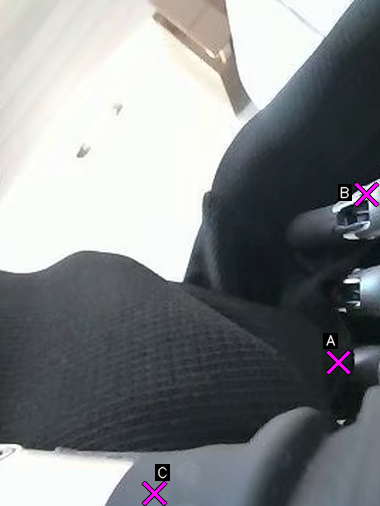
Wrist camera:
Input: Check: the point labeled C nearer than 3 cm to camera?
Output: no
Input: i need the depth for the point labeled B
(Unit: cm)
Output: 12.4
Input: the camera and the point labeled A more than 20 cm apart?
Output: no
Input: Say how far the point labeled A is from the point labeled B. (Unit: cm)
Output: 4.9
